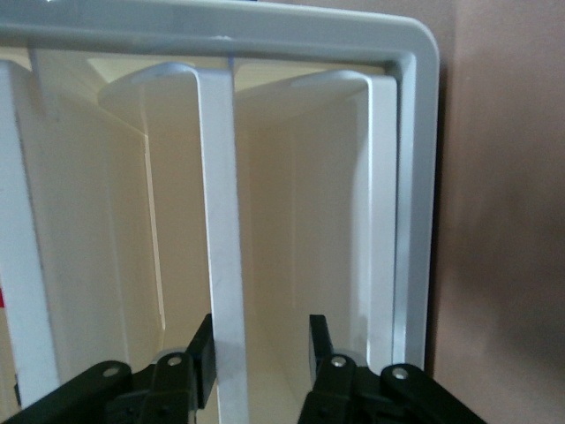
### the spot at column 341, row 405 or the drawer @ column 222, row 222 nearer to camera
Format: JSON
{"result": "spot at column 341, row 405"}

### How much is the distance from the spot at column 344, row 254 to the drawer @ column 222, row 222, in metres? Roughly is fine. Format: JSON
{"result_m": 0.10}

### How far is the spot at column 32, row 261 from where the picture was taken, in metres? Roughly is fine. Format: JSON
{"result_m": 0.11}

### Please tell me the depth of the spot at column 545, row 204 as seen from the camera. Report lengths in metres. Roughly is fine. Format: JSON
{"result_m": 0.10}

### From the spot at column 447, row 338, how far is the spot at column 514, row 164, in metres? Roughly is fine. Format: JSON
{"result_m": 0.08}

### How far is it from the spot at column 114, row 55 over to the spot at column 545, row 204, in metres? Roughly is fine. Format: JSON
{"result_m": 0.15}

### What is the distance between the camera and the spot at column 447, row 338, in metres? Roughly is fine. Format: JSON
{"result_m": 0.14}

